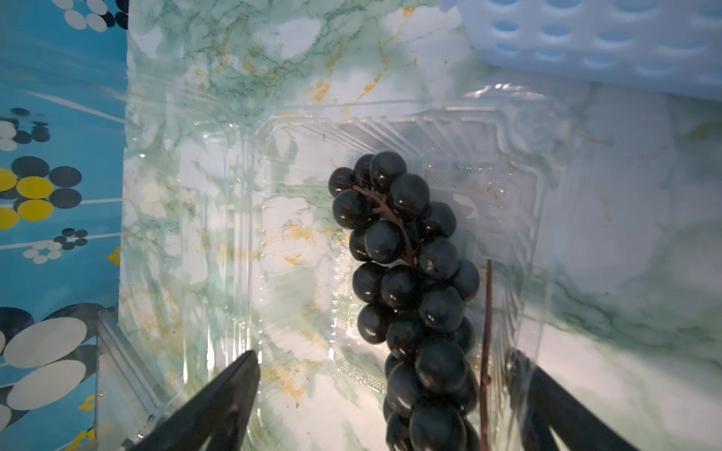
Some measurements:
Query: need to line up on the light-blue basket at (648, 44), how much each way
Answer in metres. A rough figure will do.
Result: right 0.08 m and up 0.10 m
Query: Give me the fingertip distance to the stem at (382, 209). Answer in metres. A rough figure will do.
Result: ~0.06 m
